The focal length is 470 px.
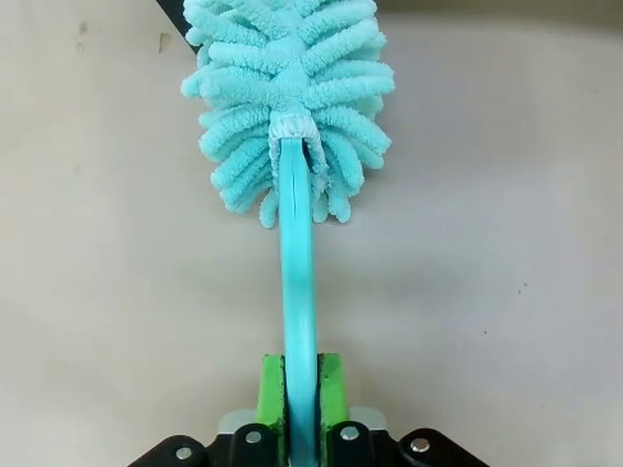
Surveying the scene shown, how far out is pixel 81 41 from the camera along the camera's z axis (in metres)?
0.245

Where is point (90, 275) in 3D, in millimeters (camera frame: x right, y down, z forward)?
(-115, 22, 224)

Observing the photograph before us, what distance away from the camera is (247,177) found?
0.148 metres

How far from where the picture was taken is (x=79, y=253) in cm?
22.7

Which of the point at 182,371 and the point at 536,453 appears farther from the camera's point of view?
the point at 182,371

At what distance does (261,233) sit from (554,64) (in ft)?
0.531

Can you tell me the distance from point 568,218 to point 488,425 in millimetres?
96

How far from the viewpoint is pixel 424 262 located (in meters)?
0.194

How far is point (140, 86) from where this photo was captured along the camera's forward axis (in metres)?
0.232

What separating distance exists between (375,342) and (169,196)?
0.119m

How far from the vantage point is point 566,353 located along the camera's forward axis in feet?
0.583

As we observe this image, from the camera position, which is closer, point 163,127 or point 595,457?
point 595,457

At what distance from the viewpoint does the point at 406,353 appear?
0.627ft

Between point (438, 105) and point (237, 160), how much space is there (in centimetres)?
10.5

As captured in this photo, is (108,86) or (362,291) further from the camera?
(108,86)

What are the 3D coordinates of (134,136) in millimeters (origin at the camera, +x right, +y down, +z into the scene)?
(-91, -52, 228)

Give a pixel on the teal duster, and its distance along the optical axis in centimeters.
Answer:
[289,59], 13.5 centimeters

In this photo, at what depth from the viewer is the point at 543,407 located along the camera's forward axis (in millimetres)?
177
